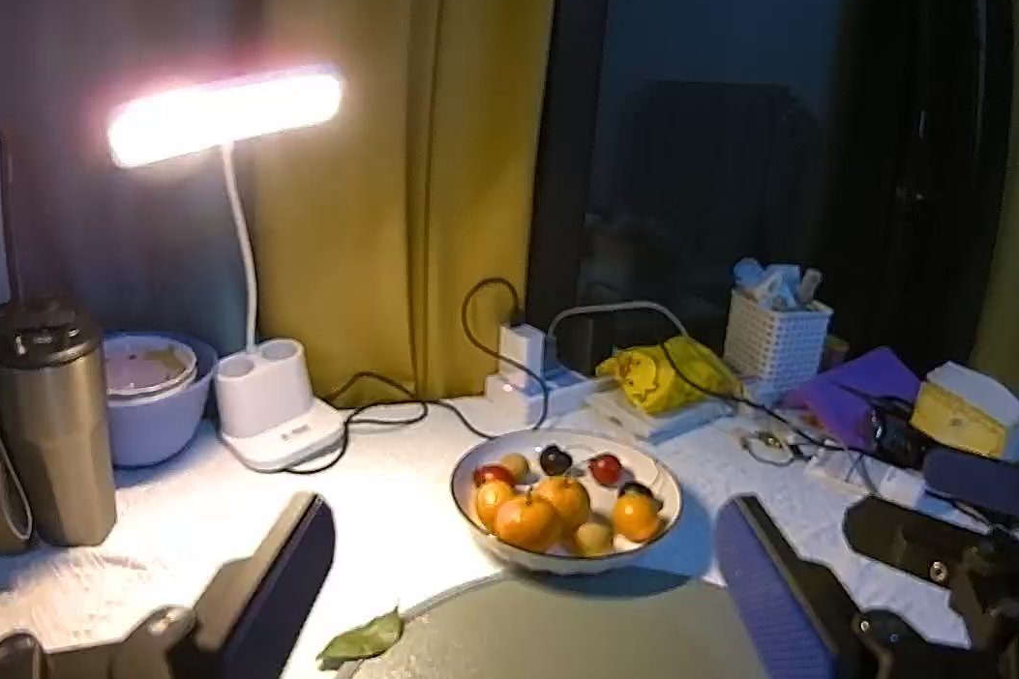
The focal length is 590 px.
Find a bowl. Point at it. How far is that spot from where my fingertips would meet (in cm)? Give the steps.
Where the fingertips would meet: at (518, 505), depth ≈ 13.1 cm
Bowl: at (640, 465), depth ≈ 48.8 cm
Forward = object depth - fingertip depth = 48.8 - 13.1 = 35.7 cm
Right of the fingertips ≈ 10.2 cm
Down from the fingertips ≈ 6.2 cm
Distance = √(forward² + right² + down²) = √(35.7² + 10.2² + 6.2²) = 37.6 cm
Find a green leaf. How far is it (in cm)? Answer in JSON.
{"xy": [371, 639], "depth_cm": 30.9}
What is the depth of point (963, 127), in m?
0.853
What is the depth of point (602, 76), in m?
0.628
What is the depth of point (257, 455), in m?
0.463
